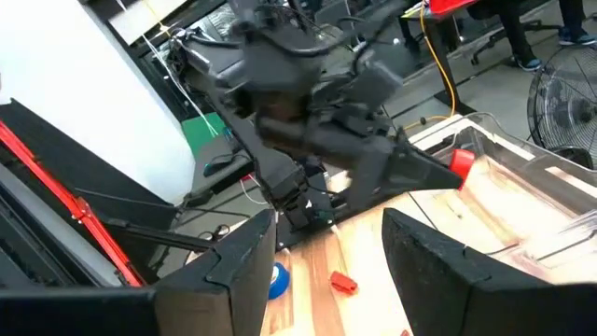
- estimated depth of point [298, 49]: 24.7 centimetres.
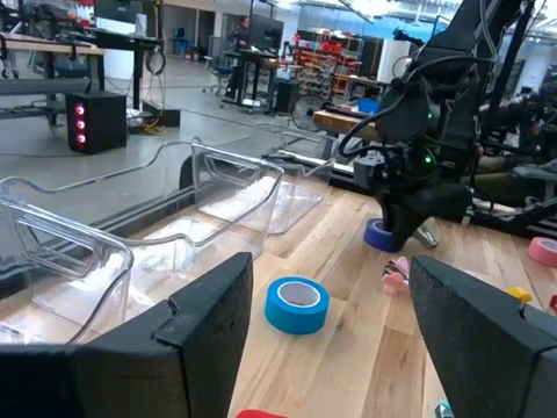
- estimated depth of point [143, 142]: 410.3 centimetres.
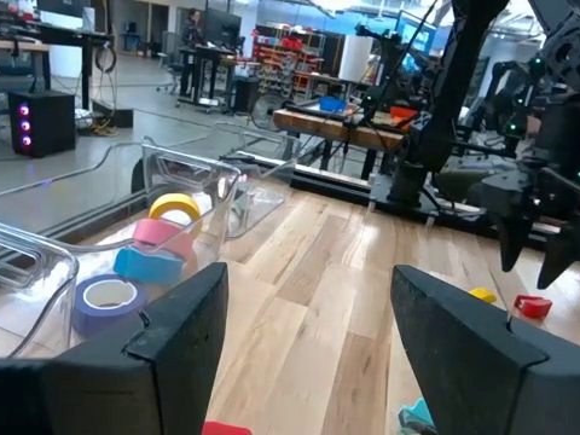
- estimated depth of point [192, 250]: 42.0 centimetres.
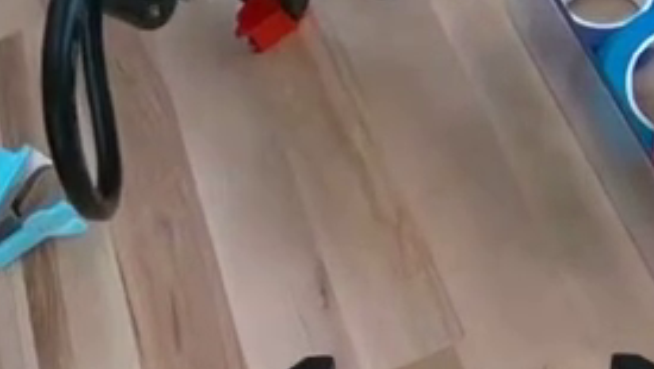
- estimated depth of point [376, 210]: 34.1 centimetres.
